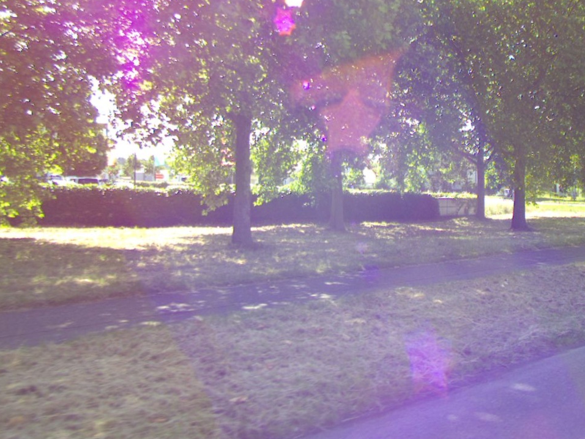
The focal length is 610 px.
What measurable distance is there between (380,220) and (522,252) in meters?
17.3

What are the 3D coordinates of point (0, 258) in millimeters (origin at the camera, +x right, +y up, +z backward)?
(-6441, -805, -14131)

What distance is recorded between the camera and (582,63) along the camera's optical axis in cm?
1885

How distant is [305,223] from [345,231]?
497cm

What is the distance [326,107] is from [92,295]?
812cm

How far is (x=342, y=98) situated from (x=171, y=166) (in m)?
11.2

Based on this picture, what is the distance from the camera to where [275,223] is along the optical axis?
30.7 m

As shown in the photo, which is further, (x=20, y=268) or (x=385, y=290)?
(x=20, y=268)

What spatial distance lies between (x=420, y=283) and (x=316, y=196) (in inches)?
861

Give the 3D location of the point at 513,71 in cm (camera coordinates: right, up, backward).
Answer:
(938, 600, -2486)

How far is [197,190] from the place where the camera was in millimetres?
25606

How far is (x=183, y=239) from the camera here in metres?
20.8

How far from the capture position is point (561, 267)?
465 inches

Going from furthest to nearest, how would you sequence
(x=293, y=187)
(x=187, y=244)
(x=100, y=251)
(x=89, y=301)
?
(x=293, y=187)
(x=187, y=244)
(x=100, y=251)
(x=89, y=301)

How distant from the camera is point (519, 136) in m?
21.2

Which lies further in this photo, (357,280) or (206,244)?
(206,244)

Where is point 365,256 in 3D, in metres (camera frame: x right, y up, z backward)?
(1.78, -0.85, -14.69)

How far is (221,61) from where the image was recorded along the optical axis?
42.2 feet

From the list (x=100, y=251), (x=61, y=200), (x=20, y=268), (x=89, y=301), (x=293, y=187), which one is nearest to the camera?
(x=89, y=301)

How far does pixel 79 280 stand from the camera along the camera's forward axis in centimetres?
1044

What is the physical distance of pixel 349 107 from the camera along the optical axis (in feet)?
47.9

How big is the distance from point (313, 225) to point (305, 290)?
19592 mm

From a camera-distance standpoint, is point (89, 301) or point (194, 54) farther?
point (194, 54)
